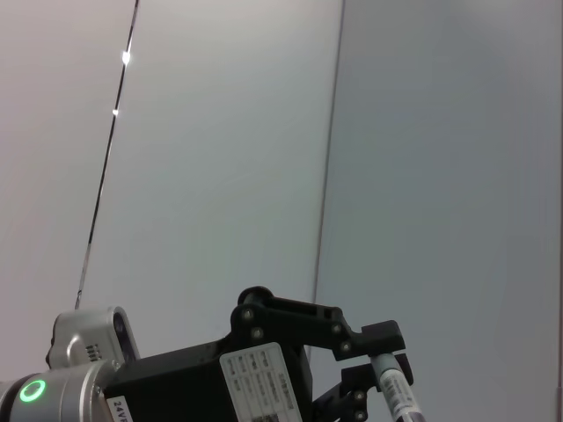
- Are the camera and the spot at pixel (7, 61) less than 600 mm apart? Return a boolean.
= False
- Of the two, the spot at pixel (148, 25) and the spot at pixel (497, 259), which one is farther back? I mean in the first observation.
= spot at pixel (148, 25)
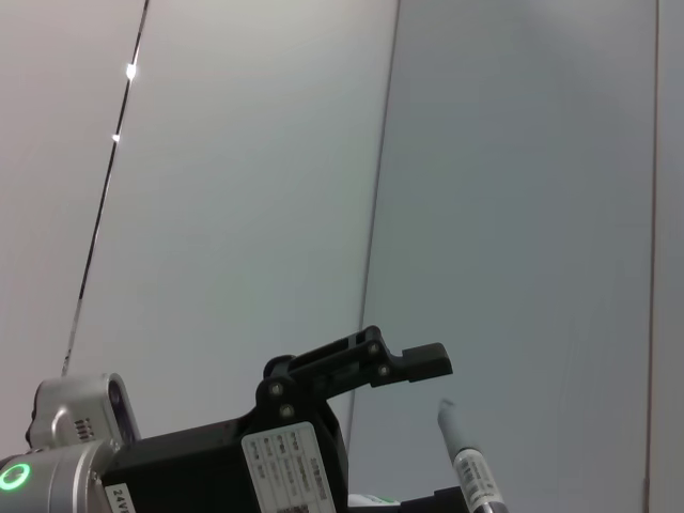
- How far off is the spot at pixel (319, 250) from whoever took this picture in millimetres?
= 886
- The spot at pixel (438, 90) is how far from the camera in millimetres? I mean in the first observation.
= 739
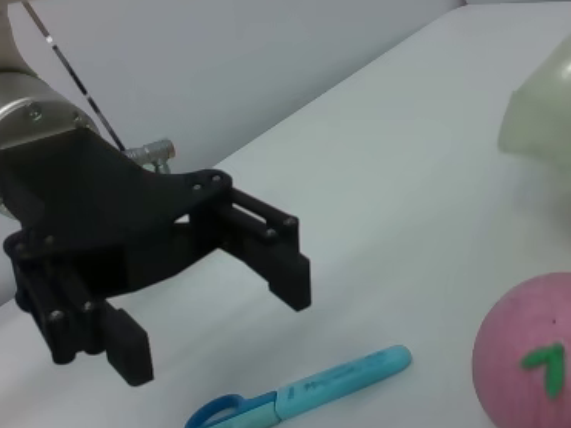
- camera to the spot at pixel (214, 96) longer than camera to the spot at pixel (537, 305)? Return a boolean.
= True
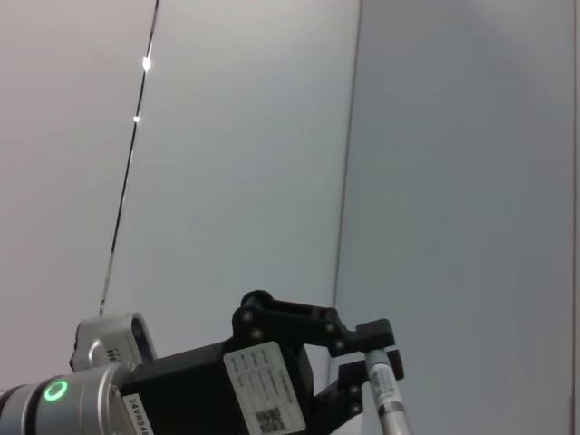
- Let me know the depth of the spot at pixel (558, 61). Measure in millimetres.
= 626
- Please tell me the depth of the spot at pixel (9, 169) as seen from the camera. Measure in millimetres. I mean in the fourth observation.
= 733
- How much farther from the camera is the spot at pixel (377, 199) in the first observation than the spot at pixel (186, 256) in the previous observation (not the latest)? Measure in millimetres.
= 438
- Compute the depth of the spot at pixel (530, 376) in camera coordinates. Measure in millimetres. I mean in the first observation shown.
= 545
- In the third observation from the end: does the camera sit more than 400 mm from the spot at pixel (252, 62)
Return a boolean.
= True
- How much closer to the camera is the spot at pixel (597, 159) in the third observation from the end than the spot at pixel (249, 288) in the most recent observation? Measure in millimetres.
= 214
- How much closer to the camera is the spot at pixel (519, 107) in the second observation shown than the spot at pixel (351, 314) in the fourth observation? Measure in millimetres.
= 120
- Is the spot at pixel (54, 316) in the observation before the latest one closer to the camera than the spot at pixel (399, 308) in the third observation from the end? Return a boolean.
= True
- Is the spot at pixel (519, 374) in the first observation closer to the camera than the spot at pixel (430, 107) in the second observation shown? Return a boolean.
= True
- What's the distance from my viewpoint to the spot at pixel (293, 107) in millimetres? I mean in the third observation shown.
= 900
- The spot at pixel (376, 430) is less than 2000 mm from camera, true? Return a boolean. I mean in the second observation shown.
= True
